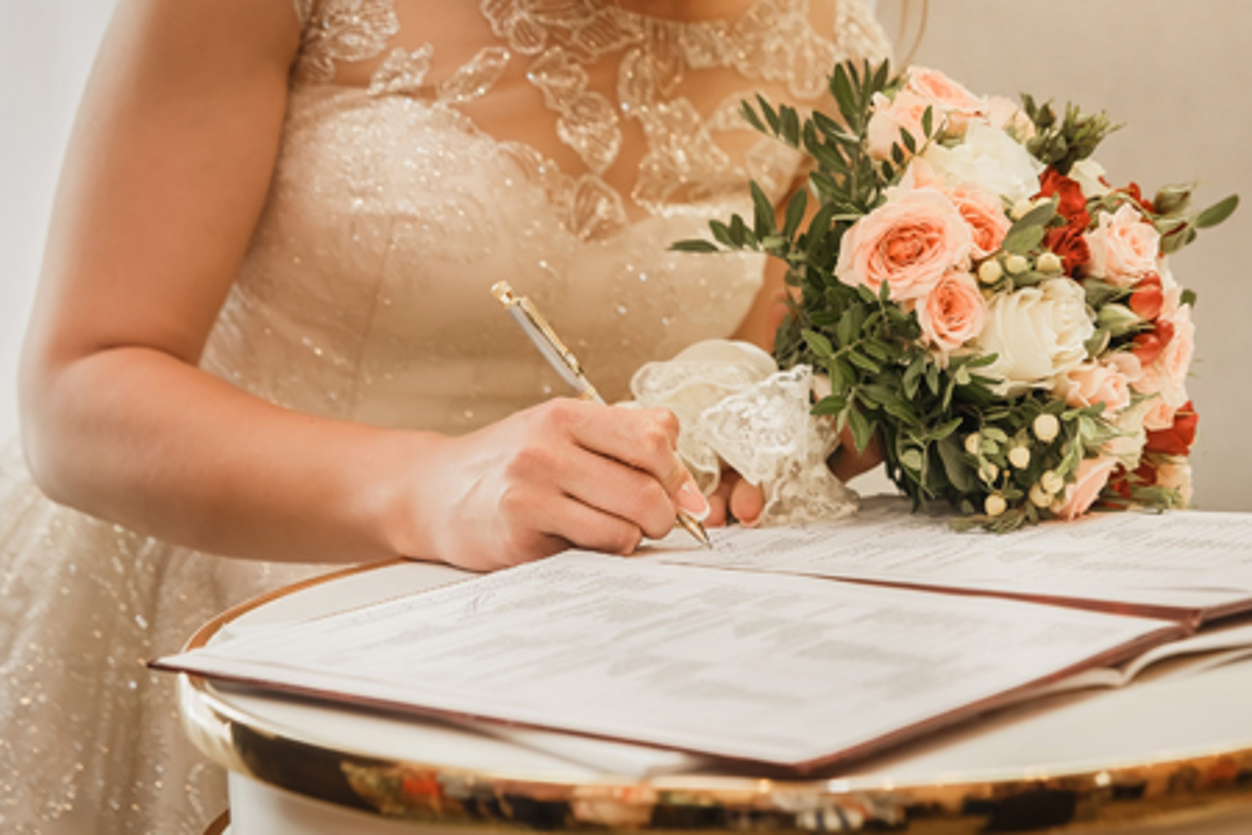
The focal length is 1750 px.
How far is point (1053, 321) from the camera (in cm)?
71.3
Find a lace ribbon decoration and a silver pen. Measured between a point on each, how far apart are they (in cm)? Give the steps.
Lace ribbon decoration: at (749, 427), depth ≈ 74.8 cm
Silver pen: at (571, 371), depth ≈ 75.1 cm
Difference in the image plane ≈ 8.0 cm
Depth difference = 75.1 − 74.8 = 0.3 cm
Straight-line distance = √(difference in the image plane² + depth difference²) = √(8.0² + 0.3²) = 8.0 cm
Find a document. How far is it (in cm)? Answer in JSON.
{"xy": [688, 658], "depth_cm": 53.5}
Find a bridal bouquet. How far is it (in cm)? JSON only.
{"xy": [983, 299], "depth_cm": 71.4}
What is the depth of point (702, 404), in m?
0.768
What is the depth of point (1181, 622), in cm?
55.6
